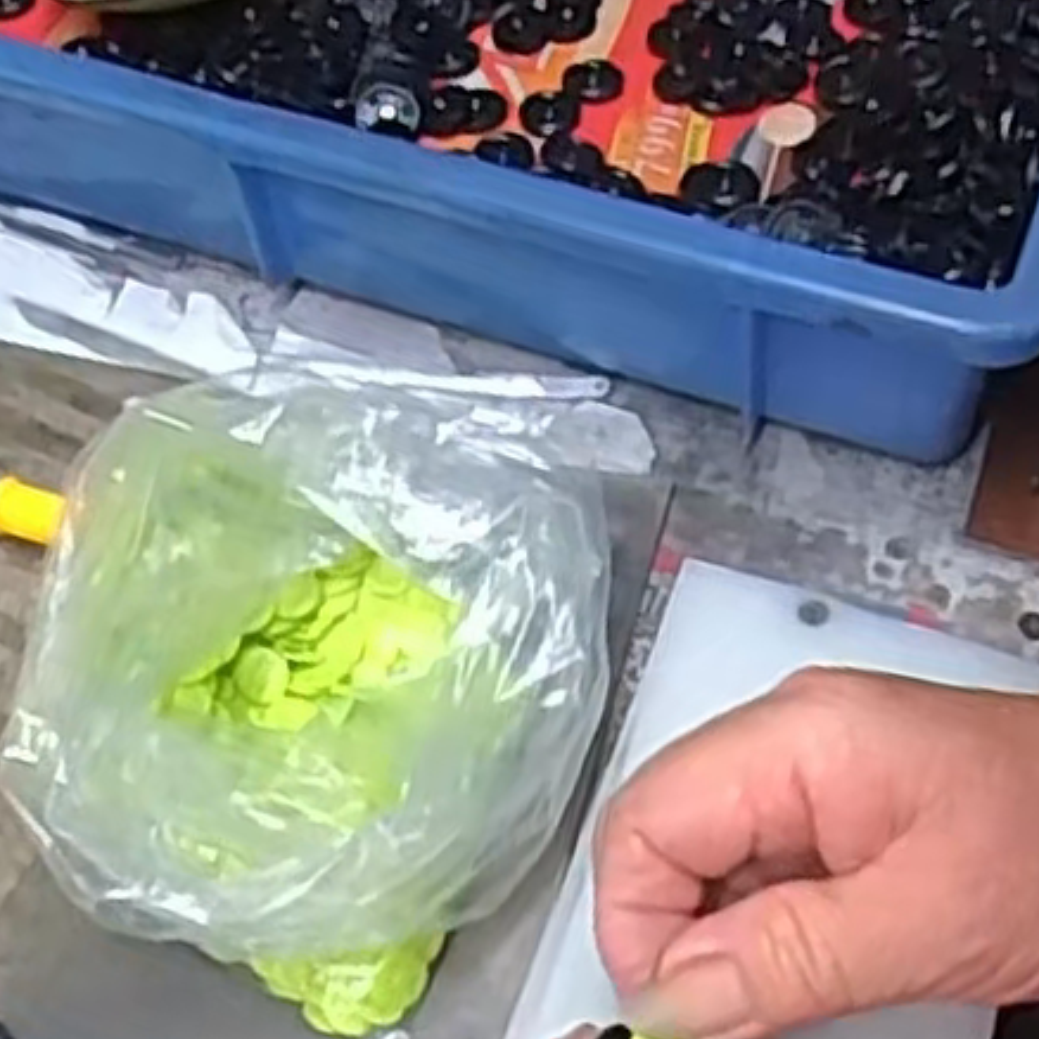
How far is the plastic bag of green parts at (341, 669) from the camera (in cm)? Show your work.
Opposite edges: (325, 380), (325, 1032)
True span ≈ 14.7 cm
Span in pixels = 1032 − 380 = 652 px
Focal length ≈ 1550 px
Depth = focal length × true span / span in pixels = 1550 × 14.7 / 652 = 34.9 cm
